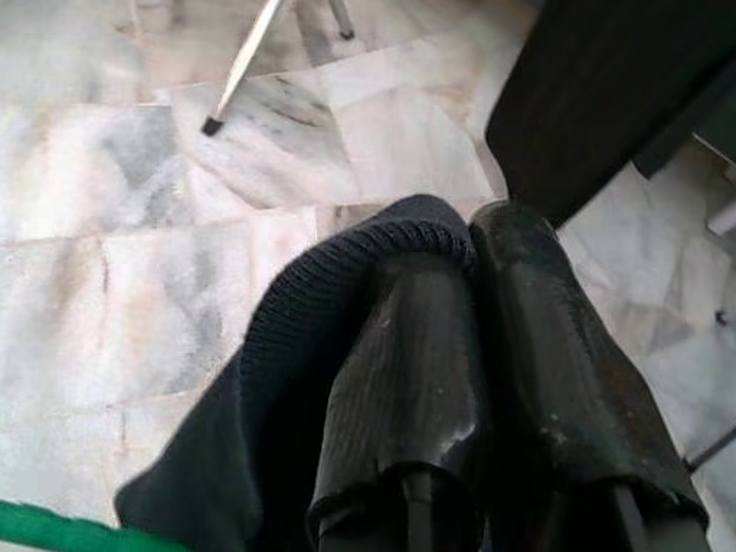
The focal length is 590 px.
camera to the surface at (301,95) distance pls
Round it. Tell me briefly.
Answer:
About 48 in from the camera.
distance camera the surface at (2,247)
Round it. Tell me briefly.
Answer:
Estimated at 35 in.
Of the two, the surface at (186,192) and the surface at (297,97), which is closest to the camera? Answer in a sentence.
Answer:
I'd say the surface at (186,192).
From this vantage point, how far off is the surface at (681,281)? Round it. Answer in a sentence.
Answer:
I'd estimate 52 in.
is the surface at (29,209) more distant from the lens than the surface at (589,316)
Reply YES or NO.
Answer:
YES
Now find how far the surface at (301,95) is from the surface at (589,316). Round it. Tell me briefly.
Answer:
Somewhere around 48 in.
